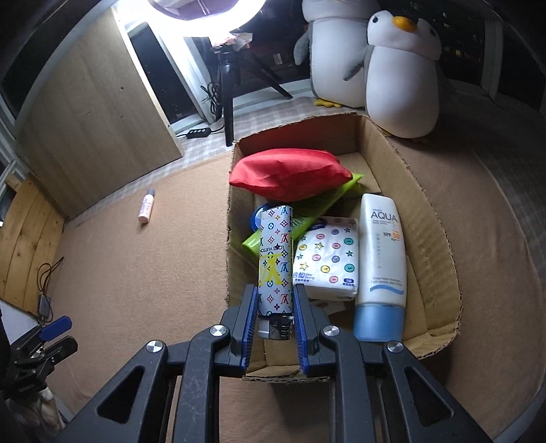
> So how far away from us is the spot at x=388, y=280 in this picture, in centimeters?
14.6 cm.
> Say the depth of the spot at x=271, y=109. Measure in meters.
0.397 m.
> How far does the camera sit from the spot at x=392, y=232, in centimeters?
16.8 cm.
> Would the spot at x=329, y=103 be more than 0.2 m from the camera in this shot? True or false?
True.
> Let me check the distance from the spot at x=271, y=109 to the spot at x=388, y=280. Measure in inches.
16.1 in.
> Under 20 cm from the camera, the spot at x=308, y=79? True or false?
False.
